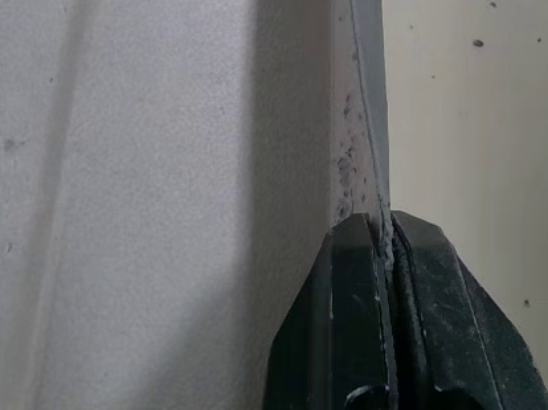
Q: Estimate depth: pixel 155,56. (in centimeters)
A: 12.5
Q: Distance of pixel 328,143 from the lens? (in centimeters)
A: 11.9
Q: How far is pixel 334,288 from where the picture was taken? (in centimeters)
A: 6.9
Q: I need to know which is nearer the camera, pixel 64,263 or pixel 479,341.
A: pixel 479,341
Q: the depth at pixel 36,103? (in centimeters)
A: 12.1
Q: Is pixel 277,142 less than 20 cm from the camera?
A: yep
